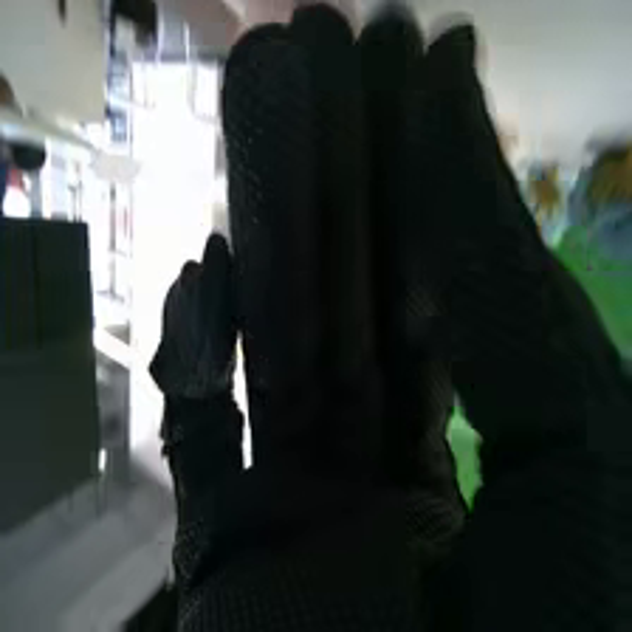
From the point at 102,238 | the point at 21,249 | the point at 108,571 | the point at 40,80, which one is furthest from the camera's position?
the point at 102,238

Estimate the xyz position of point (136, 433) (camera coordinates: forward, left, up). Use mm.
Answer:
(3149, 1812, -669)

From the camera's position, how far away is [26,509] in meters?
0.651

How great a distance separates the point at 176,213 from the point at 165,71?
68.3cm

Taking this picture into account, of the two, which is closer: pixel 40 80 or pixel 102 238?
pixel 40 80

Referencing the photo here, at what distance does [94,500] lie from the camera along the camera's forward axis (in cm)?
310.4

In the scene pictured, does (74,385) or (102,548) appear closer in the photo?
(74,385)

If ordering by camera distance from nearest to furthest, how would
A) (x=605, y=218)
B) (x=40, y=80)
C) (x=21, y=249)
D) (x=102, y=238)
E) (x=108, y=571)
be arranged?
(x=605, y=218), (x=21, y=249), (x=40, y=80), (x=108, y=571), (x=102, y=238)

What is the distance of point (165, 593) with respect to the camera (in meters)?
2.594

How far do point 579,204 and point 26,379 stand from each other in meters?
0.864

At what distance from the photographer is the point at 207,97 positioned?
2586 mm

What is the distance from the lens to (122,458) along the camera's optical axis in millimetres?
3495

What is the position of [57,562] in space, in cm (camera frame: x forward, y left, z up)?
(266.6, 220.4, -118.4)

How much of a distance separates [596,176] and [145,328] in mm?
3339

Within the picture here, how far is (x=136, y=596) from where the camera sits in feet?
8.166

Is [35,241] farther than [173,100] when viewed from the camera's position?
No

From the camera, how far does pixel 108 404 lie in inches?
155.84

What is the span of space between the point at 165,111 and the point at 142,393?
1513 millimetres

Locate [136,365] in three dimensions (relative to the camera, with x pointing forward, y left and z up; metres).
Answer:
(3.060, 1.760, -0.281)

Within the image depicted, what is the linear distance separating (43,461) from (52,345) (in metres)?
0.140

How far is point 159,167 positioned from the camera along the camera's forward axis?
2792mm

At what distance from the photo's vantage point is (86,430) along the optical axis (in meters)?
0.741

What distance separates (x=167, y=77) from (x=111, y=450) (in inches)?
95.33
